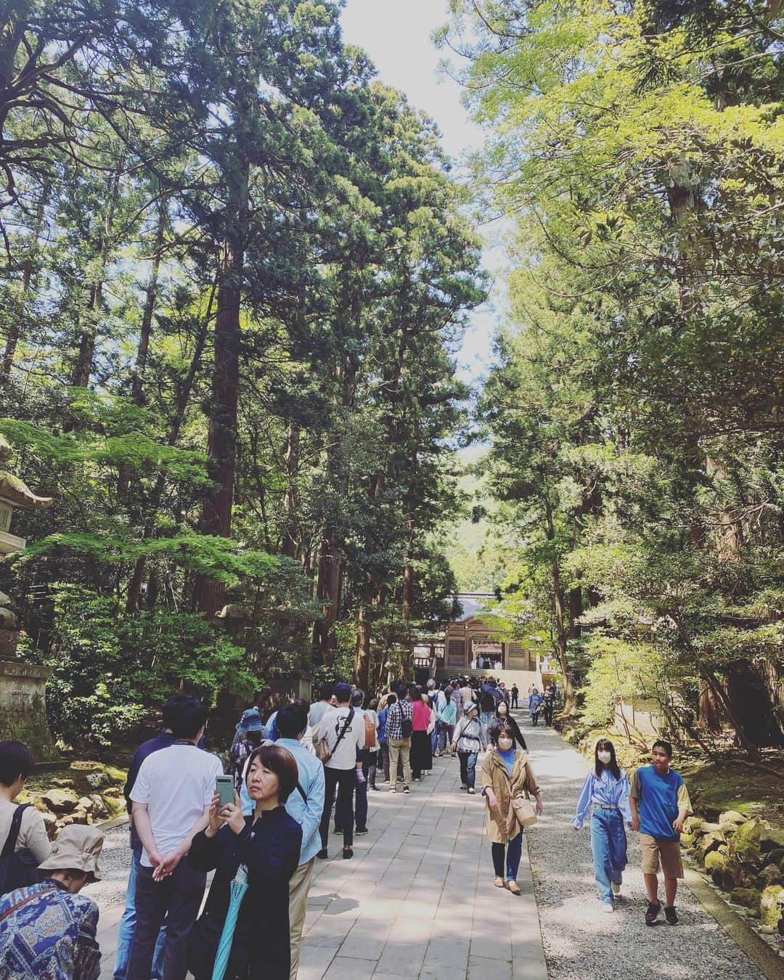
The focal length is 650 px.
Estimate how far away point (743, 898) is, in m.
5.590
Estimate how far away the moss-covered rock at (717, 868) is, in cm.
628.5
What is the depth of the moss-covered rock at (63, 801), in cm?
678.5
